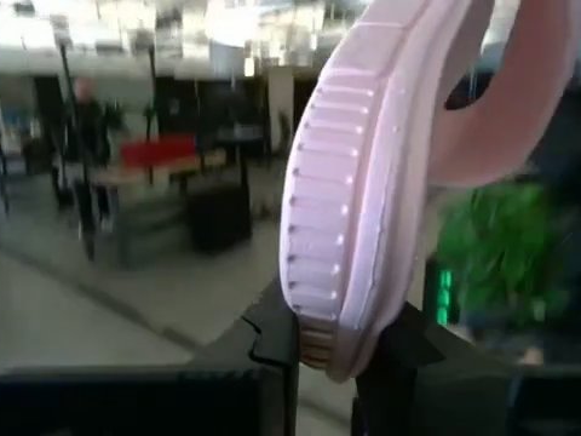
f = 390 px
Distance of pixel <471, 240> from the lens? 48.2 cm
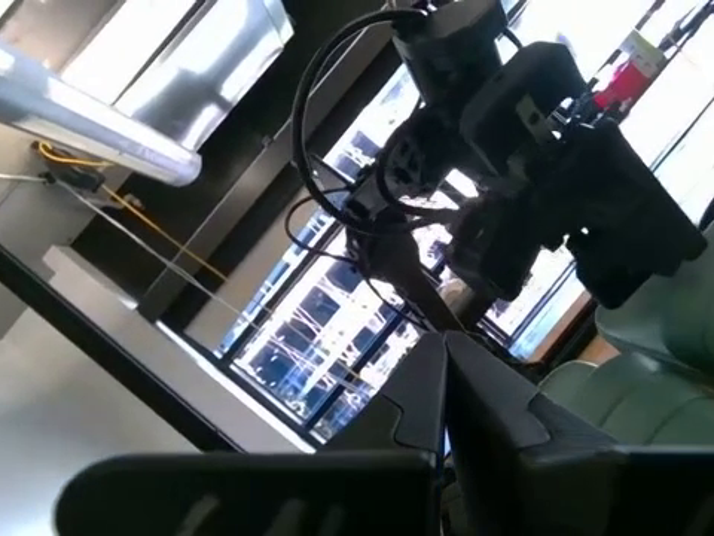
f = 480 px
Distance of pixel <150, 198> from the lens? 353.6 cm
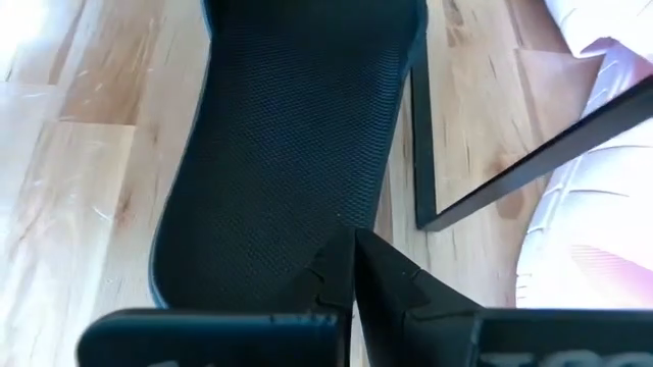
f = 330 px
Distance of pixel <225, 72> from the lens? 15.6 cm
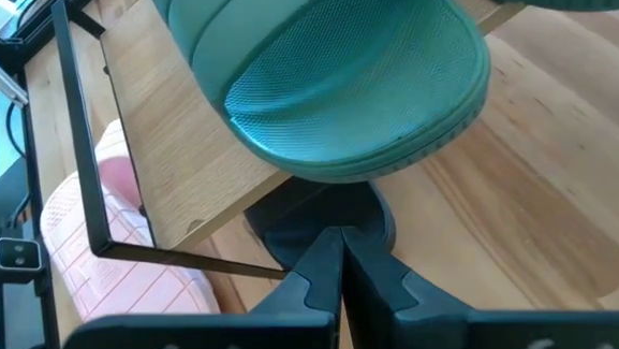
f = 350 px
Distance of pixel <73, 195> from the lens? 33.9 cm
